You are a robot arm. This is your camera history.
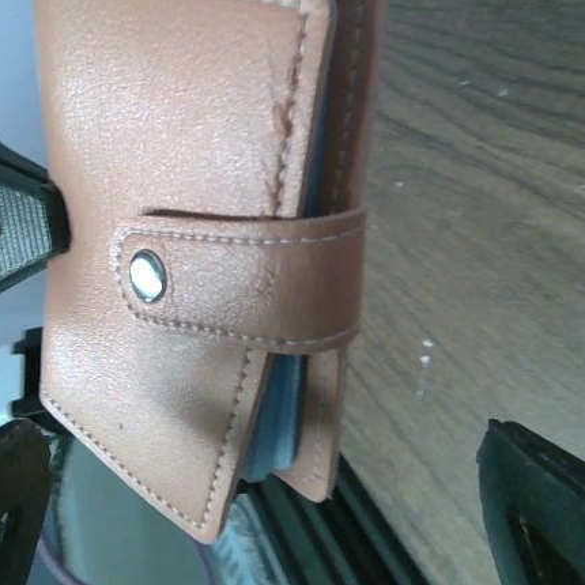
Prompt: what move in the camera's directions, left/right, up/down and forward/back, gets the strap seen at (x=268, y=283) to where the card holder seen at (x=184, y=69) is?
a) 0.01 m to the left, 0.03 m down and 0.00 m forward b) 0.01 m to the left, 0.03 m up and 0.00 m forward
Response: b

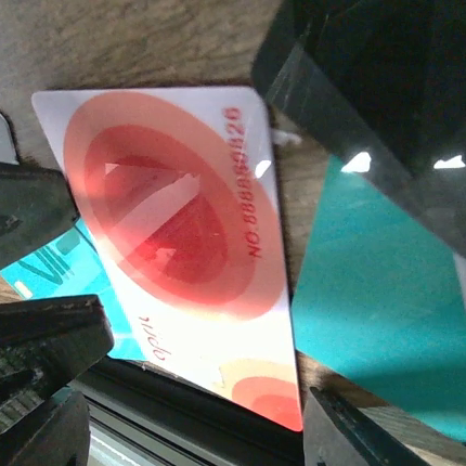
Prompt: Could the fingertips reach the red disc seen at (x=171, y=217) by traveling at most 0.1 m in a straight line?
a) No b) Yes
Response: b

